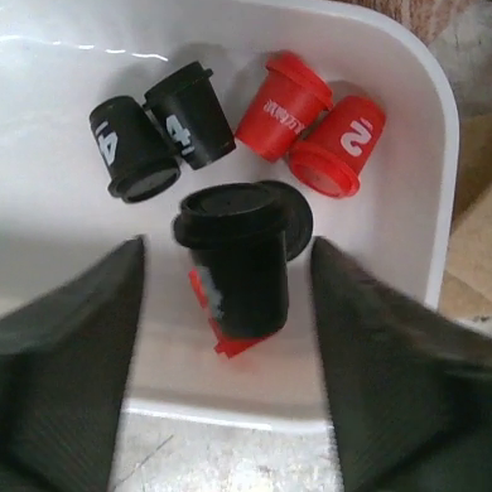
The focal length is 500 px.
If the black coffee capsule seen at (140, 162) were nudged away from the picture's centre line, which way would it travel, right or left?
Left

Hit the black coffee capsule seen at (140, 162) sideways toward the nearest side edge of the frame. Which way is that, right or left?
Left

